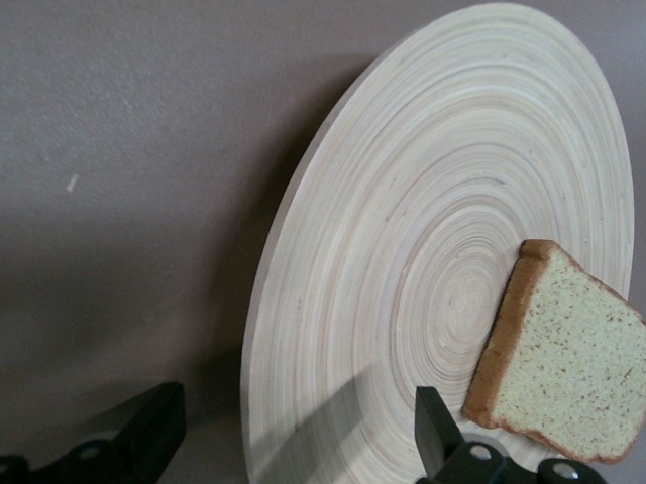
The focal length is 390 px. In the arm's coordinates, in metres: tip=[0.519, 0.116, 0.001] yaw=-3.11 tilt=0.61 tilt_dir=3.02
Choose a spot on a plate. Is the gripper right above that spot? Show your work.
Plate: at (476, 141)
Where the gripper would land: (301, 394)
Gap right in the image ≈ 0.101 m
Gap up in the image ≈ 0.106 m
Image right, in the arm's axes = (cos(yaw), sin(yaw)) = (cos(-3.11), sin(-3.11)) = (-1.000, -0.032)
Image up, in the arm's axes = (-sin(yaw), cos(yaw)) = (0.032, -1.000)
Move = gap right * image right + gap up * image up = 0.101 * (-1.000, -0.032) + 0.106 * (0.032, -1.000) = (-0.098, -0.109) m
New position = tip + move = (0.519, 0.116) + (-0.098, -0.109) = (0.421, 0.007) m
Distance to move = sqrt((-0.098)^2 + (-0.109)^2) = 0.147 m
Lined up (within 0.02 m)? 0.147 >= 0.02, so no
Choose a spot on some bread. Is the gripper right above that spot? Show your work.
Bread: at (559, 378)
Where the gripper would land: (301, 394)
Gap right in the image ≈ 0.161 m
Gap up in the image ≈ -0.032 m, ignoring height (the point only appears above the landing spot because of the viewpoint)
Image right, in the arm's axes = (cos(yaw), sin(yaw)) = (cos(-3.11), sin(-3.11)) = (-1.000, -0.032)
Image up, in the arm's axes = (-sin(yaw), cos(yaw)) = (0.032, -1.000)
Move = gap right * image right + gap up * image up = 0.161 * (-1.000, -0.032) + (-0.032) * (0.032, -1.000) = (-0.162, 0.027) m
New position = tip + move = (0.519, 0.116) + (-0.162, 0.027) = (0.357, 0.143) m
Distance to move = sqrt((-0.162)^2 + 0.027^2) = 0.164 m
Lined up (within 0.02 m)? 0.164 >= 0.02, so no
